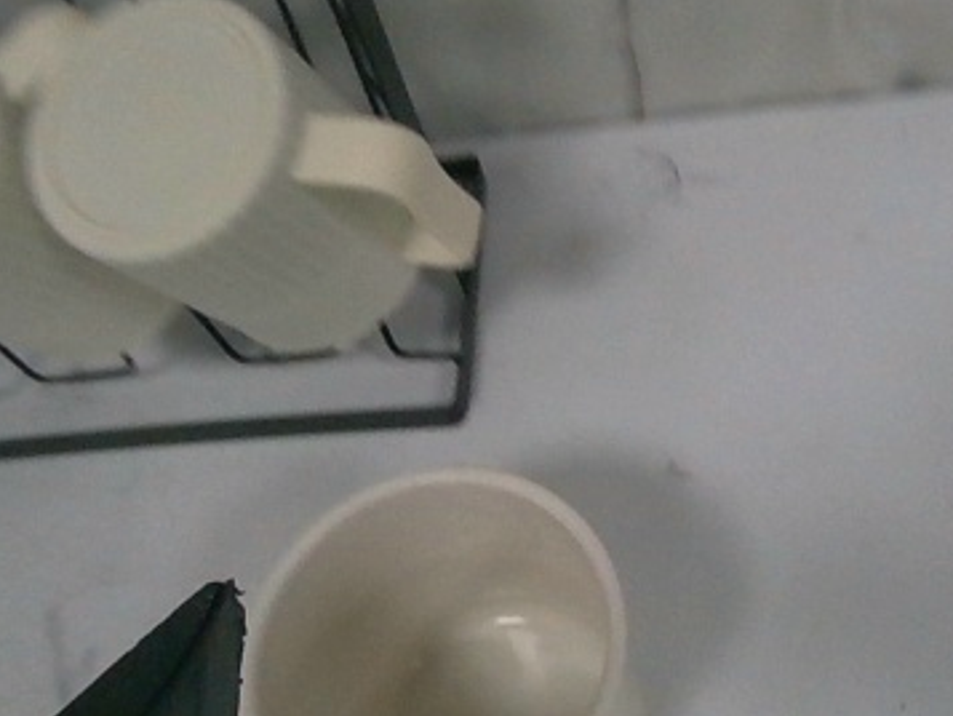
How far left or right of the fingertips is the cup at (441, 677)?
Left by 4.1 centimeters
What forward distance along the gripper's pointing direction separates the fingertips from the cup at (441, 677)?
16.1 centimeters
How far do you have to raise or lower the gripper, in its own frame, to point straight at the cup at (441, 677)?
Down by 18.6 centimeters
